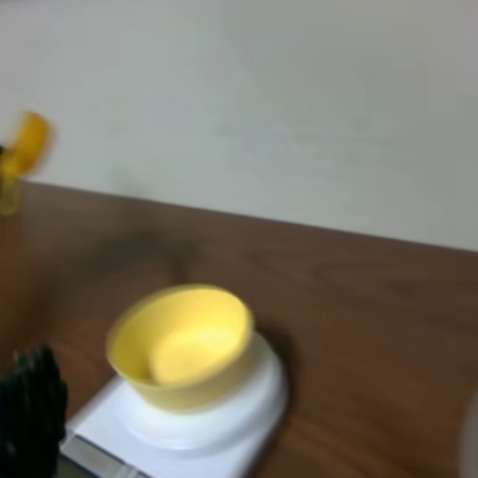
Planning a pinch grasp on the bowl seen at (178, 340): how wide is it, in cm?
Approximately 11.8 cm.
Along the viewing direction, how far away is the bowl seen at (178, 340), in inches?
16.6 in from the camera.
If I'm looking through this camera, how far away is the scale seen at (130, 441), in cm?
Somewhere near 36.5 cm.
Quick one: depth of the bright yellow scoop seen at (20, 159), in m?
0.419 m.
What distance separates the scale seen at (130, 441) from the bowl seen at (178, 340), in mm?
approx 94 mm
